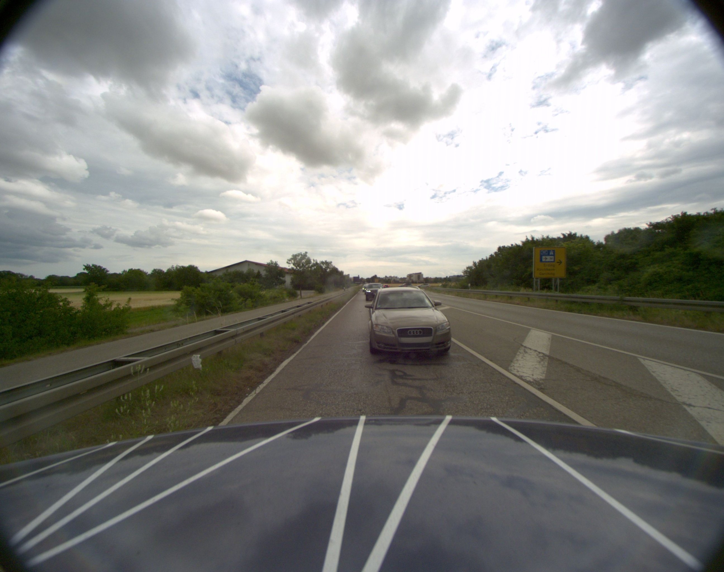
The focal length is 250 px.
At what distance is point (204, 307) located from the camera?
15.6 m

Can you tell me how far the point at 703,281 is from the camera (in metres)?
14.7

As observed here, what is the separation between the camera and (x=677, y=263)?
16.1 metres

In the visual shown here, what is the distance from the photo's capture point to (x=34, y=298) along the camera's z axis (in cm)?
743

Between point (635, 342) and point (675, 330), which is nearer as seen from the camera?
point (635, 342)

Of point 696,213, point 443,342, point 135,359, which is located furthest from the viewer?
point 696,213

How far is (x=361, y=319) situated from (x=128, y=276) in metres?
89.9

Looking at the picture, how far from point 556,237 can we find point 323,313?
1215 inches

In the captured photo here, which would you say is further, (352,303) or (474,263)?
(474,263)

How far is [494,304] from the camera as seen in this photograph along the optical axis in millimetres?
16868

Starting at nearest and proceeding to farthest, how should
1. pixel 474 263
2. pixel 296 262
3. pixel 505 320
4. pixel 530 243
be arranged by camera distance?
pixel 505 320 < pixel 530 243 < pixel 296 262 < pixel 474 263

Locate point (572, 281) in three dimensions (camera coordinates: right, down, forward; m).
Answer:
(18.74, -0.63, 22.81)

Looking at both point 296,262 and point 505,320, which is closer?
point 505,320

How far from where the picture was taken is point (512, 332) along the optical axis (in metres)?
8.00

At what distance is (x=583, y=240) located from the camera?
24.6 metres

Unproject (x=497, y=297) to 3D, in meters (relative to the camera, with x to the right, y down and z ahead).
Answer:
(10.15, 0.66, 19.28)

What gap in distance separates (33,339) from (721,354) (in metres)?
16.6

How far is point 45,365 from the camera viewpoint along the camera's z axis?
6.01 m

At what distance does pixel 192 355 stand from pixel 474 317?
10.8m

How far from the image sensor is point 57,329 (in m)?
7.25

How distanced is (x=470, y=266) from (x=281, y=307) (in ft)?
111

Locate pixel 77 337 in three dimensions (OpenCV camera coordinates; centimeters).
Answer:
(-939, 160, 835)

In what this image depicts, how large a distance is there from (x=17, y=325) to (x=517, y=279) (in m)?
36.6
